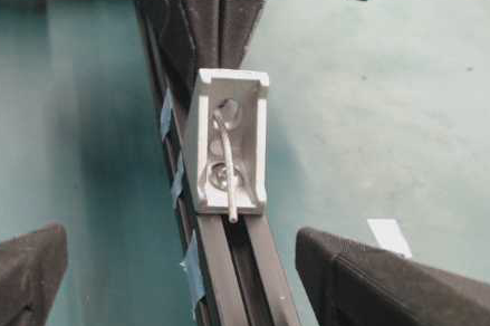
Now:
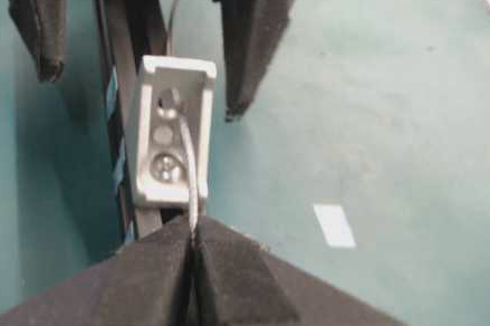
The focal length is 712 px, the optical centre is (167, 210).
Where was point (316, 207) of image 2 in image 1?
[370, 220]
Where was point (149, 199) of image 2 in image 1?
[210, 204]
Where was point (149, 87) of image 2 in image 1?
[205, 98]
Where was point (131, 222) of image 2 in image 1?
[193, 231]
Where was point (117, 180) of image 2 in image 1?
[176, 194]
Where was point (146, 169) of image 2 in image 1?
[206, 177]
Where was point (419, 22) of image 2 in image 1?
[457, 46]
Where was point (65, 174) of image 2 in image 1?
[123, 196]
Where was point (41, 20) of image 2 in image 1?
moved
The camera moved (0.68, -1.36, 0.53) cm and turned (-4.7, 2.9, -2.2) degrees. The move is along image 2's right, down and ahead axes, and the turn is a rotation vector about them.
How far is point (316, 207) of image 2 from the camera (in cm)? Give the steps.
In image 1: (370, 220)
Lens distortion: small
Without the rotation = (370, 220) rotated by (4.7, -2.9, 2.2) degrees = (332, 169)
Shift in y = 169 − 207 = -38 px
Pixels from centre = 169 − 210 = -41 px
Depth = (focal length × move down − pixels from centre × move ahead) ÷ shift = (712 × (-1.36) − (-41) × 0.53) ÷ (-38) = (-968.32 − (-21.73)) ÷ (-38) = -946.59 ÷ (-38) = 24.9 cm
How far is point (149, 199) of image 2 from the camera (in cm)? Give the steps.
In image 1: (210, 204)
Lens distortion: small
Without the rotation = (210, 204) rotated by (4.7, -2.9, 2.2) degrees = (175, 146)
Shift in y = 146 − 199 = -53 px
Pixels from centre = 146 − 210 = -64 px
Depth = (focal length × move down − pixels from centre × move ahead) ÷ shift = (712 × (-1.36) − (-64) × 0.53) ÷ (-53) = (-968.32 − (-33.92)) ÷ (-53) = -934.4 ÷ (-53) = 17.6 cm
